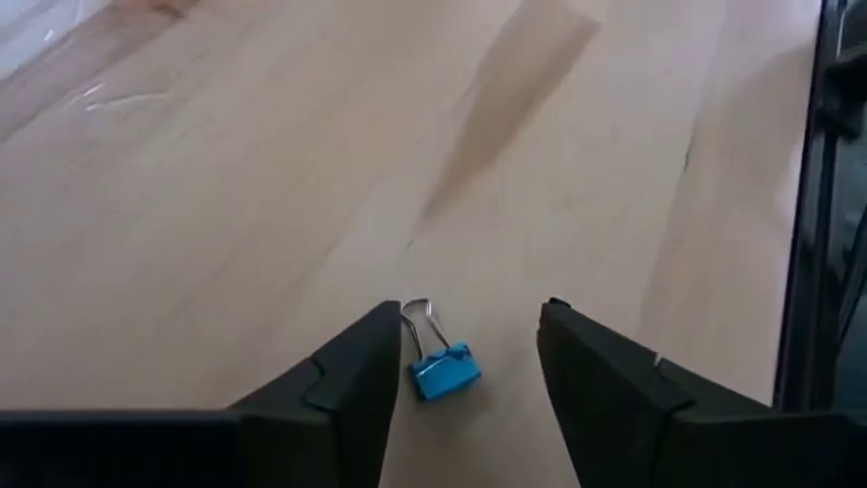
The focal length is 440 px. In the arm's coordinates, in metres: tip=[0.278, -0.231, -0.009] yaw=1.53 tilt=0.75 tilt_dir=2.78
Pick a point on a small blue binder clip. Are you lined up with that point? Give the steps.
Small blue binder clip: pixel (443, 369)
Spot straight below the gripper: (464, 330)
Offset right in the picture ≈ -0.007 m
Offset up in the picture ≈ -0.010 m
Picture right, in the arm's axes = (cos(yaw), sin(yaw)) = (cos(1.53), sin(1.53)) = (0.041, 0.999)
Picture up, in the arm's axes = (-sin(yaw), cos(yaw)) = (-0.999, 0.041)
Move = offset right × picture right + offset up × picture up = -0.007 × (0.041, 0.999) + (-0.010) × (-0.999, 0.041) = (0.010, -0.007) m
Target = tip + move = (0.278, -0.231) + (0.010, -0.007) = (0.288, -0.238) m
Length of the move = √(0.010² + (-0.007)²) = 0.012 m
Lined up (within 0.02 m)? 0.012 < 0.02, so yes
